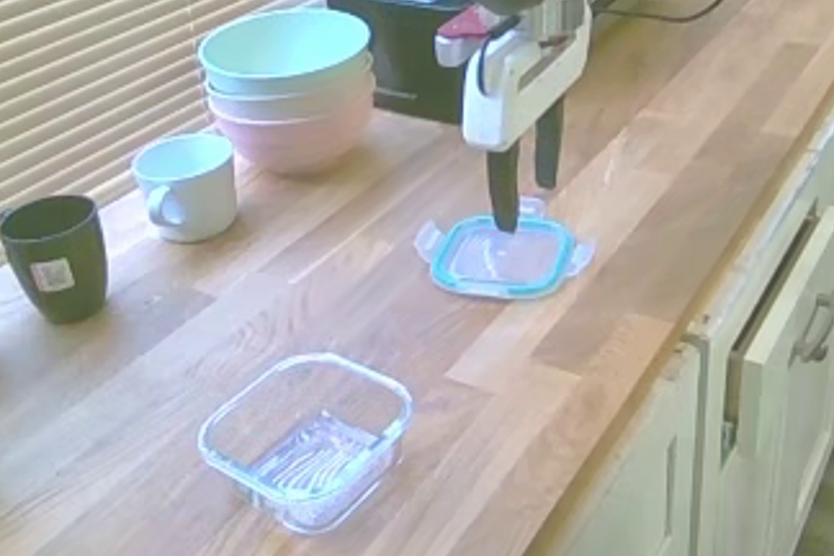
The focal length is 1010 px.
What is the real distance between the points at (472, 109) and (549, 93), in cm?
10.6
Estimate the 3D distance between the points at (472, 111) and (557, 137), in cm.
16.5
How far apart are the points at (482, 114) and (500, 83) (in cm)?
2.9
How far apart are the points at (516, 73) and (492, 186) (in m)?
0.12
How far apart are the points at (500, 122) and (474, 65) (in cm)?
4.9
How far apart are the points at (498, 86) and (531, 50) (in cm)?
5.7
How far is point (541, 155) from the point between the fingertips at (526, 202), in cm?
4.9
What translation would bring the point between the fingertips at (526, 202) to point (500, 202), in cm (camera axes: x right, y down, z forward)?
-2.5, -0.3, -5.2
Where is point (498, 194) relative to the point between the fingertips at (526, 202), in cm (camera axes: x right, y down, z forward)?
-2.7, -0.9, -5.6
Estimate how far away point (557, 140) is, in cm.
92.2
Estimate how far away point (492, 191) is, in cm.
85.4
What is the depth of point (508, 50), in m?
0.78
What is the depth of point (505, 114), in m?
0.78
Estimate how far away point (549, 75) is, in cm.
85.0
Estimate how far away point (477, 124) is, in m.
0.78
